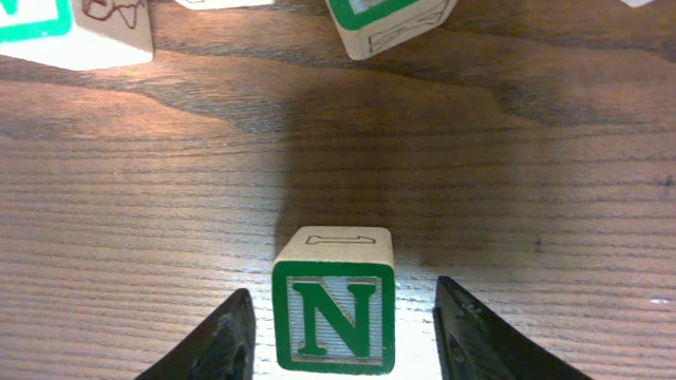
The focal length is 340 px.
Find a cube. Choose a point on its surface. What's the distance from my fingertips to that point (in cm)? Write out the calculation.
Where the fingertips would meet: pixel (333, 314), depth ≈ 9.5 cm
Cube: pixel (334, 263), depth ≈ 8.1 cm
Forward = object depth − fingertip depth = 8.1 − 9.5 = -1.4 cm
Right of the fingertips ≈ 0.0 cm
Down from the fingertips ≈ -1.7 cm
Distance = √(forward² + right² + down²) = √((-1.4)² + 0.0² + (-1.7)²) = 2.2 cm
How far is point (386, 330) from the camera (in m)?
0.081
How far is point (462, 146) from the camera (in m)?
0.102
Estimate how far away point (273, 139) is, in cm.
10.9
